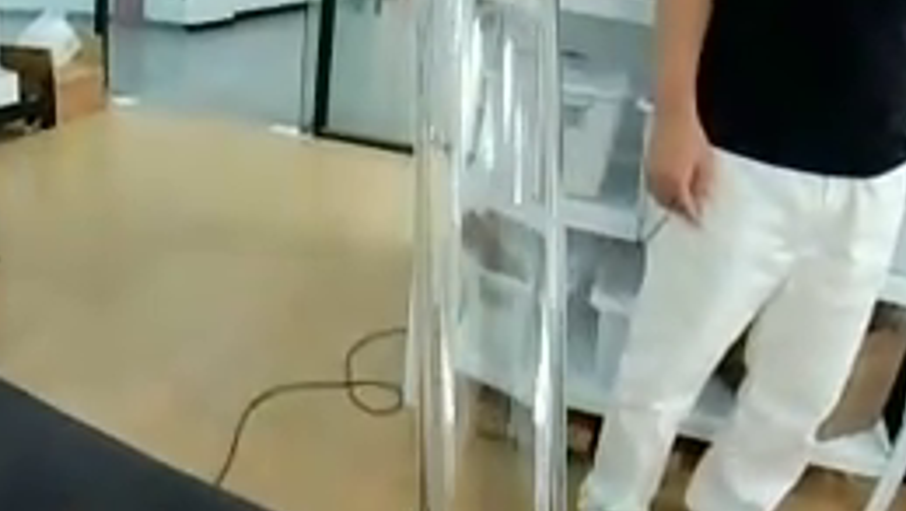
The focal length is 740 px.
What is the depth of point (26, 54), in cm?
312.2
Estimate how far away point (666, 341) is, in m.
1.143
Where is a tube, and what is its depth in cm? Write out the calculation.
Location: (484, 222)
Opposite edges: (422, 410), (562, 408)
Size in pixels = √((562 - 422)² + (410 - 408)²) = 140 px
True size ≈ 1.9 cm
Depth = focal length · true size / size in pixels = 740 · 1.9 / 140 = 10.0 cm
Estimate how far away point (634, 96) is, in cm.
136.2
